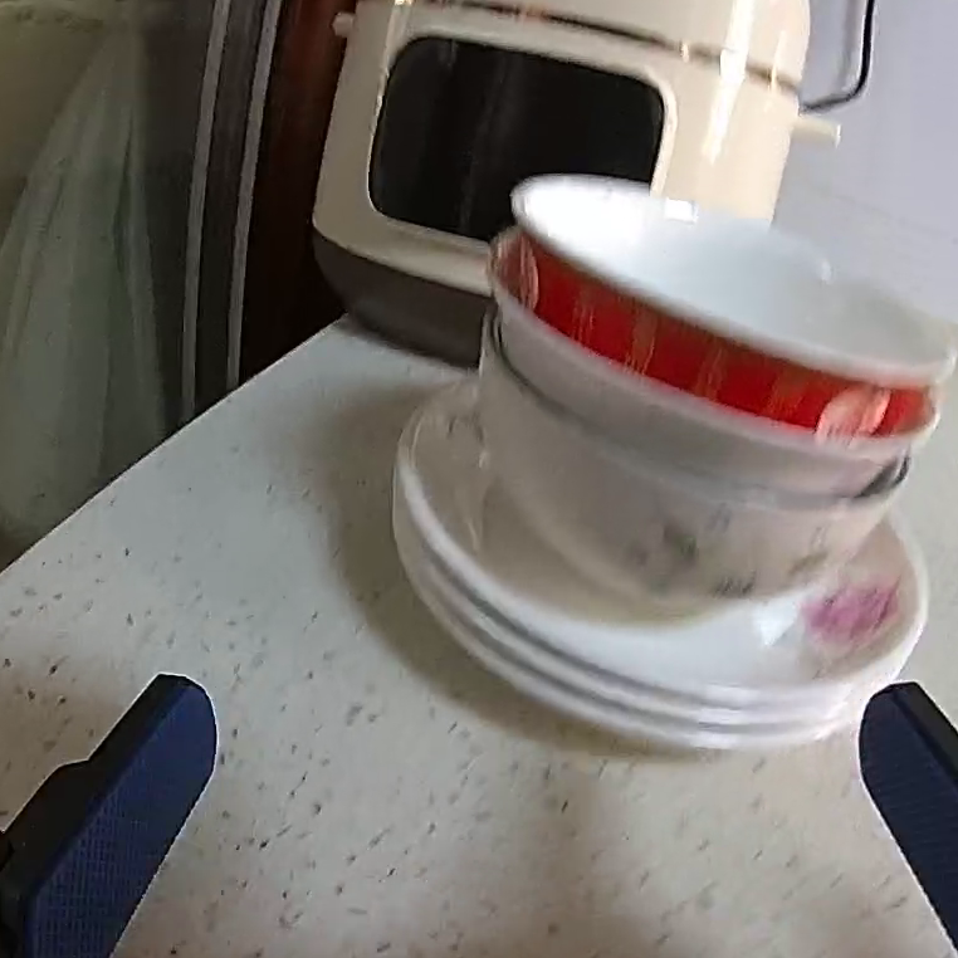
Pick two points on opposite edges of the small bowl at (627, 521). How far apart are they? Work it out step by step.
True size ≈ 7.4 cm
Opposite edges: (482, 431), (849, 558)
Apparent size = sqrt((849 - 482)^2 + (558 - 431)^2) = 388 px
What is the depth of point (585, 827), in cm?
13.6
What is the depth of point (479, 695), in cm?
16.0
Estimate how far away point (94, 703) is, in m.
0.129
